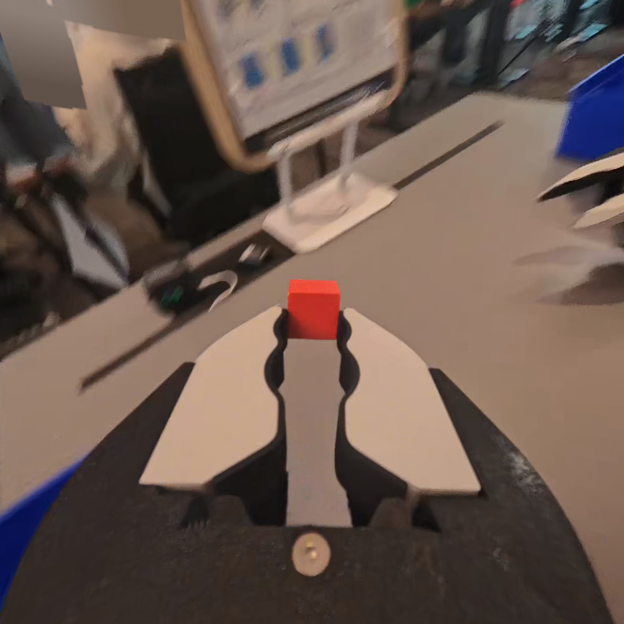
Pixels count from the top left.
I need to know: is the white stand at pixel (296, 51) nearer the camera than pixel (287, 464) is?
no
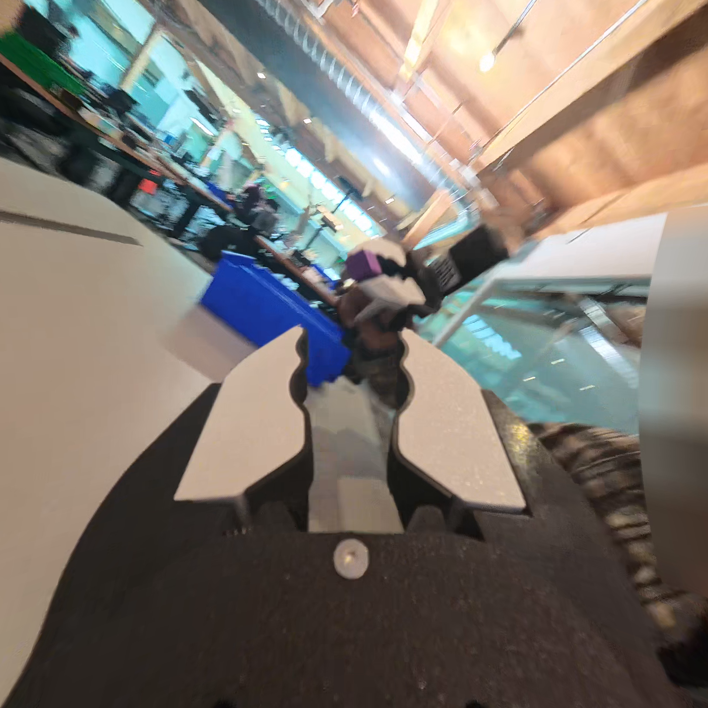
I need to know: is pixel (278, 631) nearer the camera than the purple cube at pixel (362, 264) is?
yes
